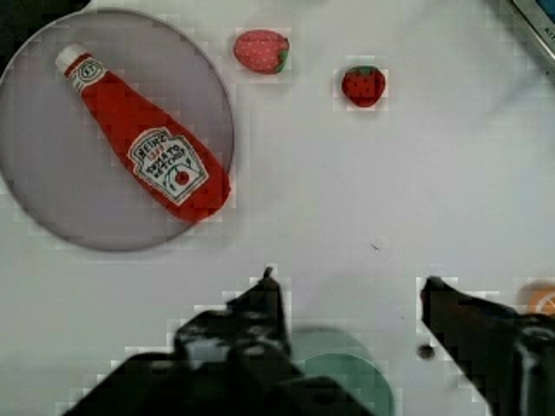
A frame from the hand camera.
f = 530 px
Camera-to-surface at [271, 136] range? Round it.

22 inches

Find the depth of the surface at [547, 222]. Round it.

23 inches

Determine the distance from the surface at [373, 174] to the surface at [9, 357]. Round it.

17 inches

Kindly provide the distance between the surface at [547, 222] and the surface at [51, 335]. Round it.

21 inches

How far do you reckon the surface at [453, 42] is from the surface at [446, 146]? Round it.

4 inches

